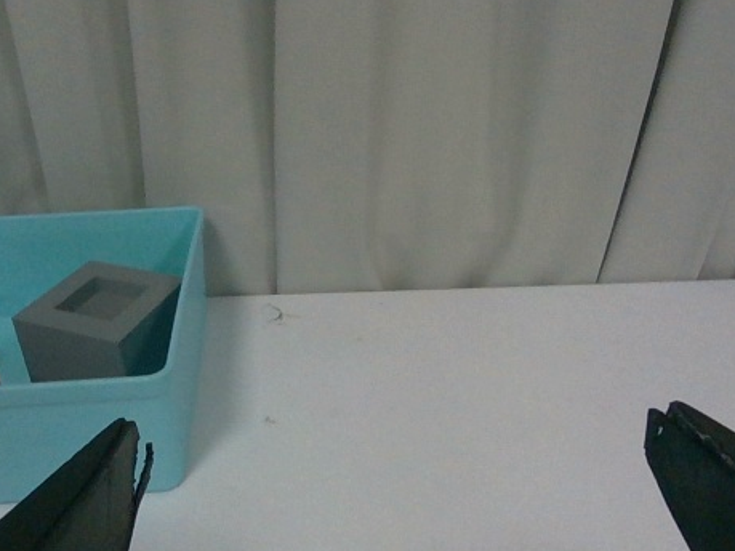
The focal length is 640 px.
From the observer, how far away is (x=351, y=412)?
483 millimetres

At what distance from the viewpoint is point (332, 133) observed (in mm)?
522

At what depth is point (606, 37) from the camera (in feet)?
1.654

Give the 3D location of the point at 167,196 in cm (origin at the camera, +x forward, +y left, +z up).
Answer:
(54.5, 17.4, 6.9)

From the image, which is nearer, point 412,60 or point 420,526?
point 420,526

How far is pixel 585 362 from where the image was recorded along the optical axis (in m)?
0.544

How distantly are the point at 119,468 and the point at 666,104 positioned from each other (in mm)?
558

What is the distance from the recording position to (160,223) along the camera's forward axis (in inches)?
21.43

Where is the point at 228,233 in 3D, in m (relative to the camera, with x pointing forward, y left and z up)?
(0.577, 0.128, 0.039)

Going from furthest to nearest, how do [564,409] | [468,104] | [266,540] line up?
[468,104] → [564,409] → [266,540]

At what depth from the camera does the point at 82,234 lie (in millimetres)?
538

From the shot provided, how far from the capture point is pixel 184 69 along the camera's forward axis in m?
0.487

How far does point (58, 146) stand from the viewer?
1.672ft

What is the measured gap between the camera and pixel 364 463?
0.440 metres

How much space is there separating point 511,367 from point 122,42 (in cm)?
40.5

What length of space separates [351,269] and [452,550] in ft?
0.955

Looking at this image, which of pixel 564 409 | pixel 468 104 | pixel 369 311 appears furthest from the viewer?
pixel 369 311

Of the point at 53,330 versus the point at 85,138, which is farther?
the point at 85,138

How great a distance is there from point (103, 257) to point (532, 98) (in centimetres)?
39.2

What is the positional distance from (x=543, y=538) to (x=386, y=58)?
36.1cm

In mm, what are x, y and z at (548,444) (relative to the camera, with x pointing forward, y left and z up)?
(464, -129, -121)

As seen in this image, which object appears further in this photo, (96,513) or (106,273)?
(106,273)

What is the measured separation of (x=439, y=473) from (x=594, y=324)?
239 millimetres
